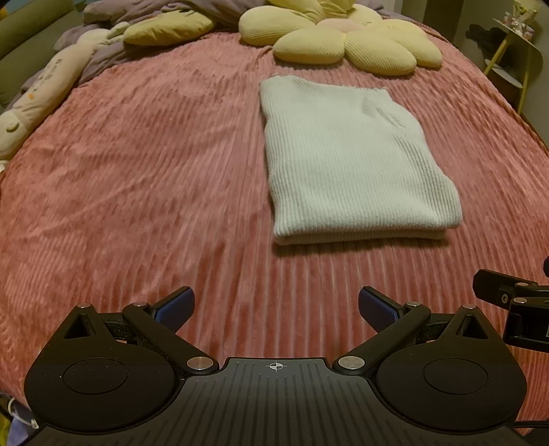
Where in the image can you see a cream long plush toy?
(41, 92)

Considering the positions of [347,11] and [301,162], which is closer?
[301,162]

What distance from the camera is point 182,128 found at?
1.238 ft

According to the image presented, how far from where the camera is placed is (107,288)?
0.232 metres

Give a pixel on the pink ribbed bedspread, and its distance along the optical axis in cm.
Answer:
(137,171), 33.1 cm

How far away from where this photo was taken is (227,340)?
0.208 meters

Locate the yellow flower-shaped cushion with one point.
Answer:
[346, 41]

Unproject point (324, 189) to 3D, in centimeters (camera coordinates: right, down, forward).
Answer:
(4.6, -3.4, 23.4)

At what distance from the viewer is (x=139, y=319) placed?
0.263 ft

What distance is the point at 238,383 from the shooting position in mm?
54

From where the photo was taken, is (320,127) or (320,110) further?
(320,110)

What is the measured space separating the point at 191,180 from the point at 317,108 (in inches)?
7.44

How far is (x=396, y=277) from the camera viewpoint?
0.227 metres

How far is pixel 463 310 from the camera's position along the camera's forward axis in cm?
7.7

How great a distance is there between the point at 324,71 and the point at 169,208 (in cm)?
38.2

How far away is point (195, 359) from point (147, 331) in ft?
0.077

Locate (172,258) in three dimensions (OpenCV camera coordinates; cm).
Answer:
(-10.5, 3.3, 24.6)

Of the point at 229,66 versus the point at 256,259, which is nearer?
the point at 256,259

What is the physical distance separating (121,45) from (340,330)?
0.935 m

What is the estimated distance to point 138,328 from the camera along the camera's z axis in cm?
7.5
